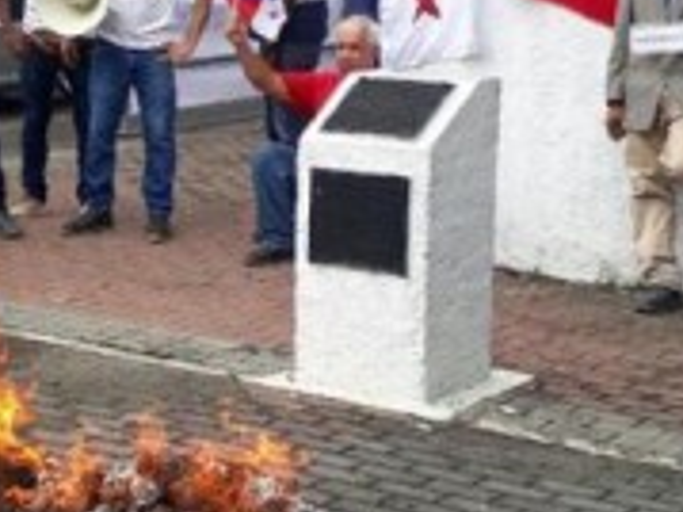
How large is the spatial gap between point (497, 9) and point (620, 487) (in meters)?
3.80

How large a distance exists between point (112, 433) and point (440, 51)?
364 cm

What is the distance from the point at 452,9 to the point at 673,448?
344 cm

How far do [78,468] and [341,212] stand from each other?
2.15m

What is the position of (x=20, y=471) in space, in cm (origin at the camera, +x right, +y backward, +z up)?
(-85, -501, -57)

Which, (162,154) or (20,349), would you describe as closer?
(20,349)

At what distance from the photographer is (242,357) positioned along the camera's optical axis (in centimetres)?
752

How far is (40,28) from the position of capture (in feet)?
33.5

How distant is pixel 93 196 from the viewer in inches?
403

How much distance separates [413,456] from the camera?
248 inches

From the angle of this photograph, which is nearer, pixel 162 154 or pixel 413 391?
pixel 413 391

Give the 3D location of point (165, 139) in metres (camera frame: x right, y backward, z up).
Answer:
(-0.94, -10.17, 0.62)

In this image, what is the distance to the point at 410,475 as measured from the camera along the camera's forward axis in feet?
20.0

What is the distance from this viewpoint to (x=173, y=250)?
32.6 feet

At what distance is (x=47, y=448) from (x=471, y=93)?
2091mm

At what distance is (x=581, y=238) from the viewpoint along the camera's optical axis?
928cm

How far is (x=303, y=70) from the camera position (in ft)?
32.3

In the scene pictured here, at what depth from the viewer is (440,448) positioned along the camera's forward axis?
6417 millimetres

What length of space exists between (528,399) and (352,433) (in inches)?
32.8

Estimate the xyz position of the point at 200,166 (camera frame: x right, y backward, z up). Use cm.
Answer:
(-99, -1338, 63)
